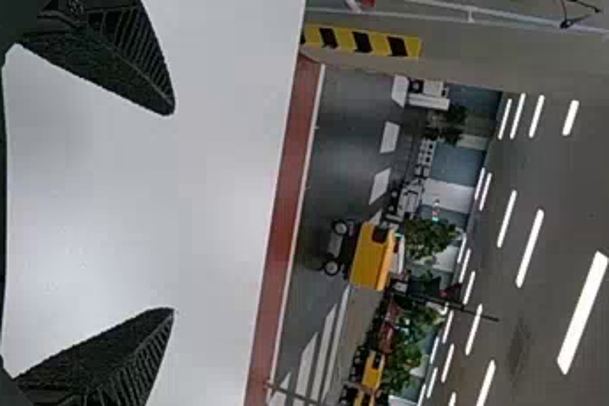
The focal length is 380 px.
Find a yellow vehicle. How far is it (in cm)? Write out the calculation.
Location: (360, 242)
Endpoints: (353, 283), (367, 223)
Apparent size = √((367 - 353)² + (283 - 223)²) = 62 px
Physical size ≈ 72.3 cm
Depth = focal length × physical size / apparent size = 380 × 72.3 / 62 = 443.1 cm
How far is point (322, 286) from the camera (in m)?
4.92
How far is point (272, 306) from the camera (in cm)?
338.4
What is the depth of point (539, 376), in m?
4.43
